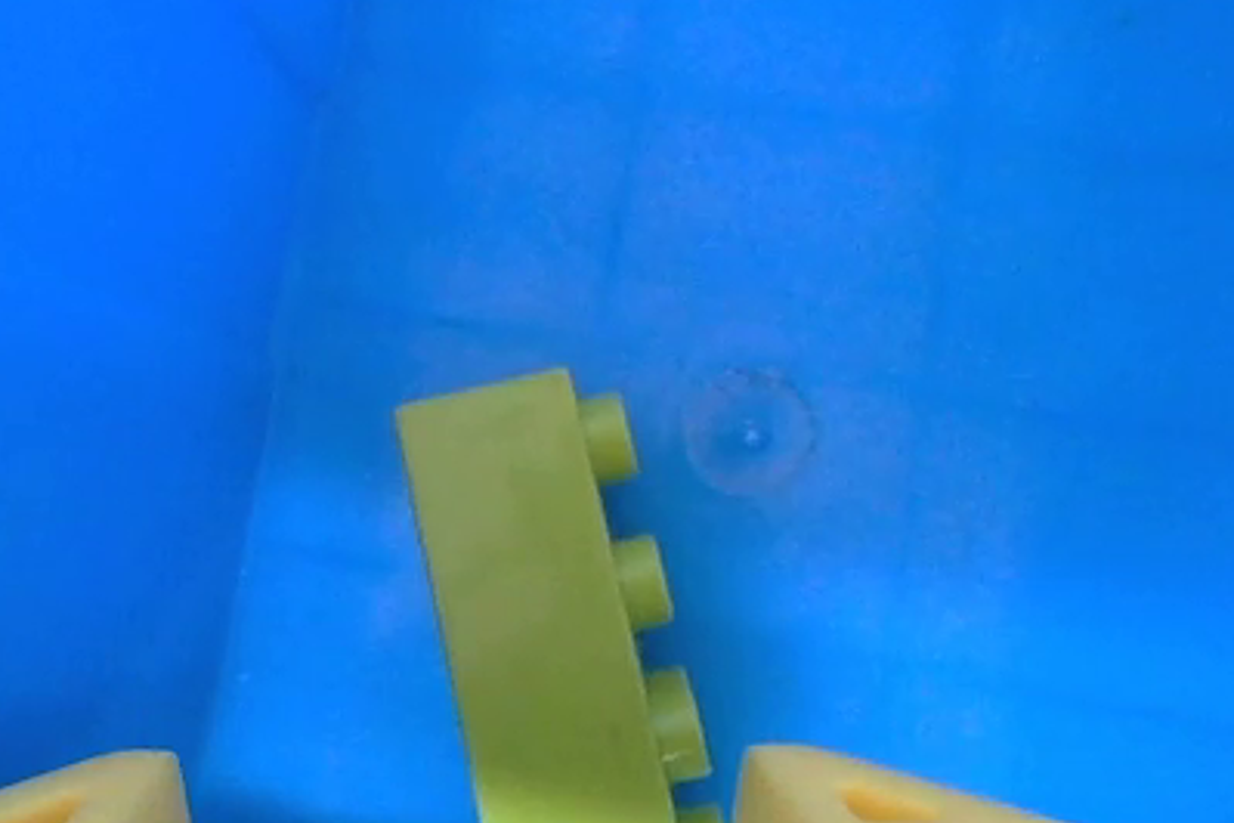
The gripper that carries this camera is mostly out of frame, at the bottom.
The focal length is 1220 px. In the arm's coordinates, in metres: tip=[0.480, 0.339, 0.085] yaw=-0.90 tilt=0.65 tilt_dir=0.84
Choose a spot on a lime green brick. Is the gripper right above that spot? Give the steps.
Lime green brick: pixel (561, 706)
Where the gripper would land: (493, 756)
Offset right in the picture ≈ 0.007 m
Offset up in the picture ≈ 0.005 m
Picture right, in the arm's axes = (cos(yaw), sin(yaw)) = (cos(-0.90), sin(-0.90)) = (0.622, -0.783)
Picture up, in the arm's axes = (-sin(yaw), cos(yaw)) = (0.783, 0.622)
Move = offset right · picture right + offset up · picture up = 0.007 · (0.622, -0.783) + 0.005 · (0.783, 0.622) = (0.008, -0.002) m
Target = tip + move = (0.480, 0.339) + (0.008, -0.002) = (0.488, 0.337) m
Length of the move = √(0.008² + (-0.002)²) = 0.008 m
Lined up (within 0.02 m)? 0.008 < 0.02, so yes
